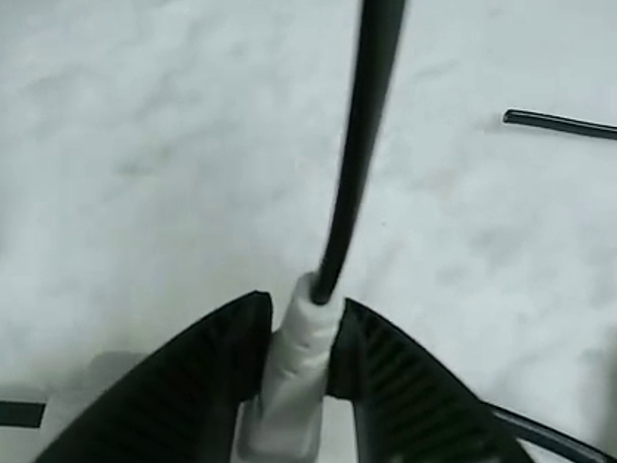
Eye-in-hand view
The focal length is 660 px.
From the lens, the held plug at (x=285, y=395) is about 12.5 cm away.
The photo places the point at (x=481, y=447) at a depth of 9.1 cm.
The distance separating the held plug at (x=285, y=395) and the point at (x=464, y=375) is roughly 5.1 cm.
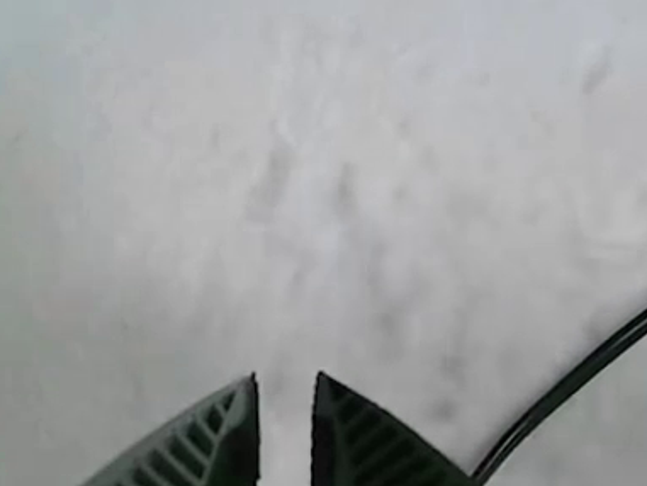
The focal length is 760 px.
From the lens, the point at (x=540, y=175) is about 20.7 cm away.
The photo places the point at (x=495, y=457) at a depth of 18.0 cm.
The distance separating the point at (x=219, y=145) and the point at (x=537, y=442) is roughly 11.7 cm.
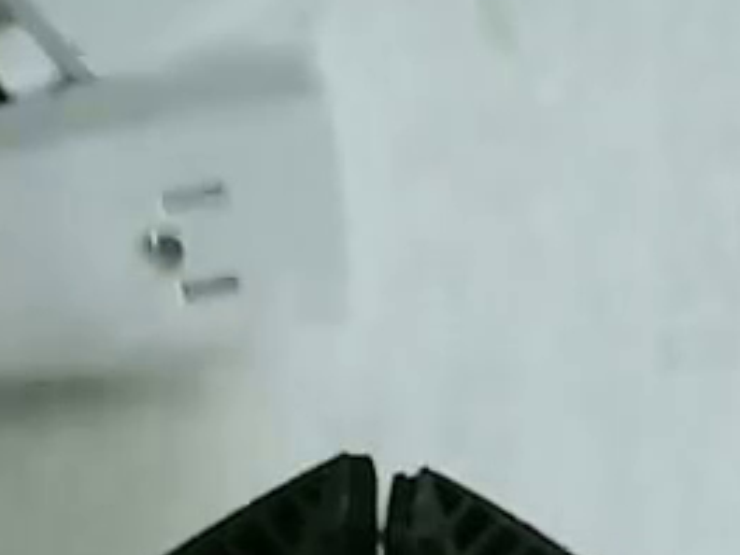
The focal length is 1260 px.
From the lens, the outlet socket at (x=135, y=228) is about 14.4 cm away.
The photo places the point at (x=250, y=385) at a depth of 17.0 cm.
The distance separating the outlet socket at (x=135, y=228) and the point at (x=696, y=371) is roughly 8.7 cm.
